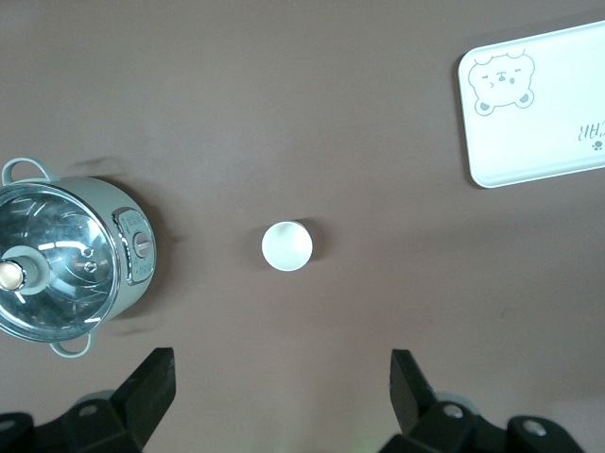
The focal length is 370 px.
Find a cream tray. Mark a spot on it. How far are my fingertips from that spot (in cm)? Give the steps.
Where the fingertips would meet: at (282, 368), depth ~ 16.4 cm
Cream tray: at (539, 142), depth ~ 59.2 cm
Ahead = object depth - fingertip depth = 59.2 - 16.4 = 42.8 cm
Right of the fingertips ~ 39.2 cm
Down from the fingertips ~ -20.7 cm
Straight-line distance = sqrt(ahead**2 + right**2 + down**2) = sqrt(42.8**2 + 39.2**2 + (-20.7)**2) = 61.6 cm
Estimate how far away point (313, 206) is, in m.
0.631
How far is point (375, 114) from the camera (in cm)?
60.1
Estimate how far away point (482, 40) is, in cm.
57.4
